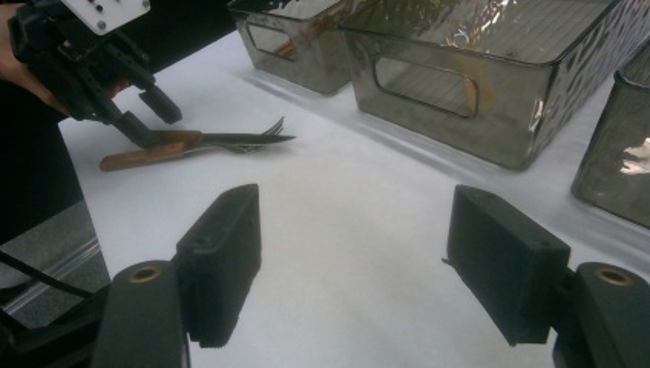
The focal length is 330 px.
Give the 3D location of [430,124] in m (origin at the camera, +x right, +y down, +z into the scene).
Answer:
(0.077, -0.043, 0.244)

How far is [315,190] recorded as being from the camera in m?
0.25

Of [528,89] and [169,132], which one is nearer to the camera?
[528,89]

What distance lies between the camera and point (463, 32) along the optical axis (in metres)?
0.32

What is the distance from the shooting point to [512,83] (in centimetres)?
17.6

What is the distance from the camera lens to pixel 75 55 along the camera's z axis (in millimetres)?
267

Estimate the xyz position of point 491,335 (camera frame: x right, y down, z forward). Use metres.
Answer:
(0.079, 0.072, 0.158)

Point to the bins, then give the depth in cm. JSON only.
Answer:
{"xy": [474, 69], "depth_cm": 18.7}

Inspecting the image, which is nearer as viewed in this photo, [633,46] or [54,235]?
[633,46]

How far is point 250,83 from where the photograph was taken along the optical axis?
0.39 m

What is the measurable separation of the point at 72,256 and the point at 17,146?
421 millimetres

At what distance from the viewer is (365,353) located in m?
0.17

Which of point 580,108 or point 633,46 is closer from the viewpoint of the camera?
point 580,108

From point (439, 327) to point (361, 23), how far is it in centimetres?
22.4

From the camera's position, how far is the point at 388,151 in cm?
25.9

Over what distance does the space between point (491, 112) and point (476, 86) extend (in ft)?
0.06

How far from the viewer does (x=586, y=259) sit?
0.17 metres

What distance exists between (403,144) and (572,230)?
0.12 meters
